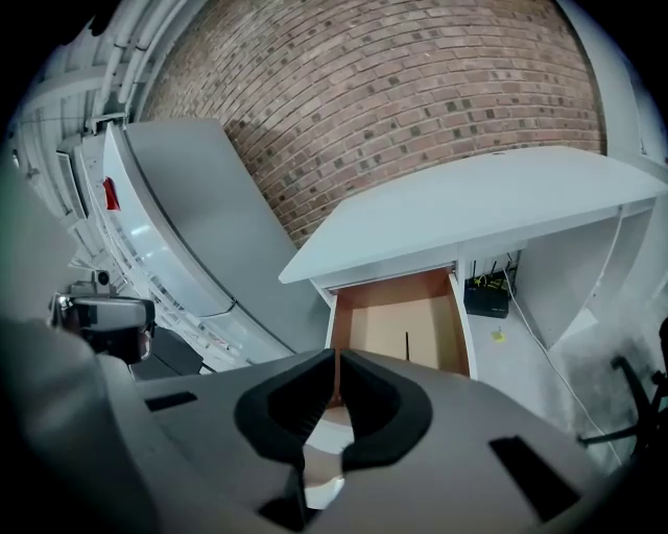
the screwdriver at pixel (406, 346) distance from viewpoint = 344 mm
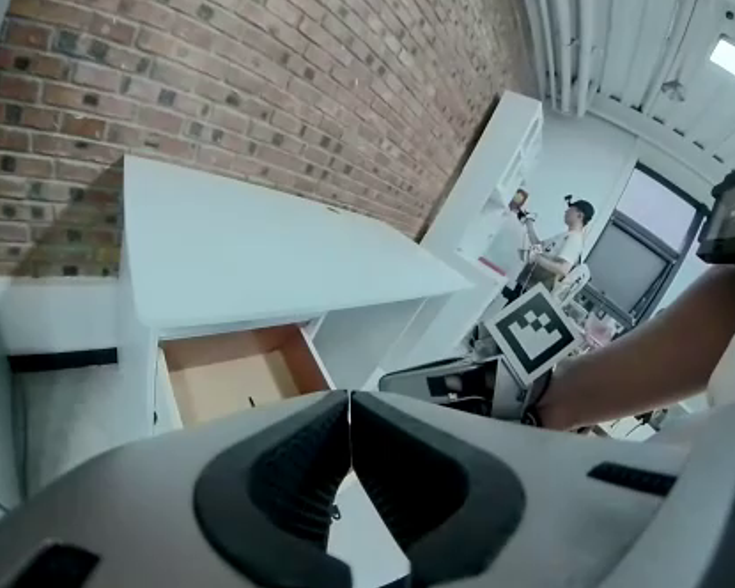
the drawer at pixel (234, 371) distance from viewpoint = 502 mm
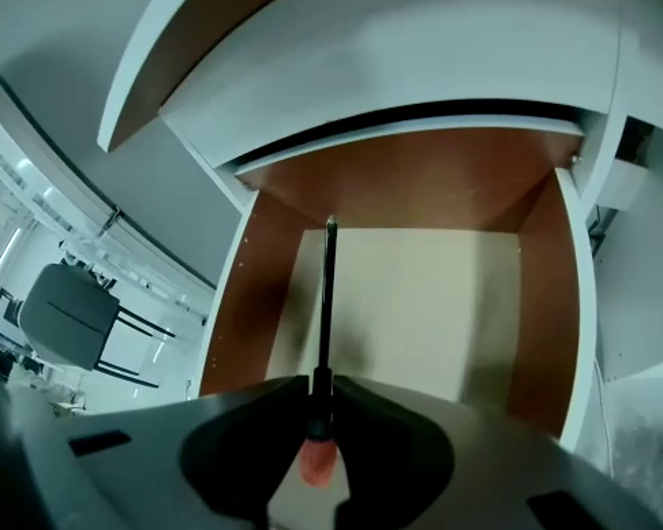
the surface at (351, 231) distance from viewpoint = 271 mm
